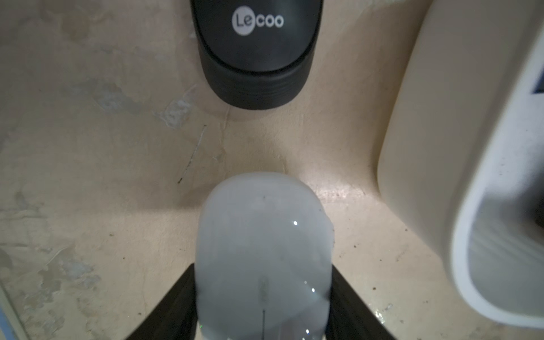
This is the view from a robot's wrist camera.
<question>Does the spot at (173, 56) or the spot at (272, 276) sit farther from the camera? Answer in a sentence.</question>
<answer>The farther one is the spot at (173, 56).</answer>
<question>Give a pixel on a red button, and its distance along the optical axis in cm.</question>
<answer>I don't see the red button anywhere in the frame.</answer>
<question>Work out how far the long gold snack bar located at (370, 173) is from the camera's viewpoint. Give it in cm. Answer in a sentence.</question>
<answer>This image doesn't seem to have a long gold snack bar in it.</answer>
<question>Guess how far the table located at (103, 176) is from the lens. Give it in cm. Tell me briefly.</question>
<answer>Roughly 11.8 cm.</answer>
